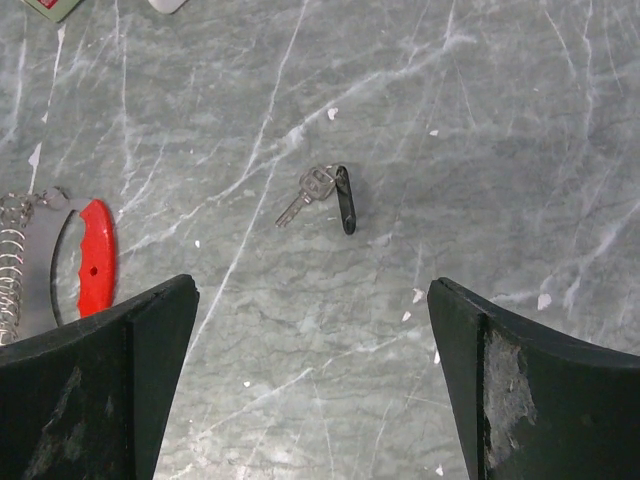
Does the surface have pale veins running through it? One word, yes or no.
Yes

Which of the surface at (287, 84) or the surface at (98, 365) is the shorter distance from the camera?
the surface at (98, 365)

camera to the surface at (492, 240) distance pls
roughly 257mm

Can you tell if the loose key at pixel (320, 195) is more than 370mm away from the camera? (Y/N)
N

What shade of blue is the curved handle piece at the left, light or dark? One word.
Red

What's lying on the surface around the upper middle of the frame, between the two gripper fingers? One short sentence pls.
It's a small key with a black strap or tag attached.

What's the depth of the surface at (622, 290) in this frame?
roughly 238mm

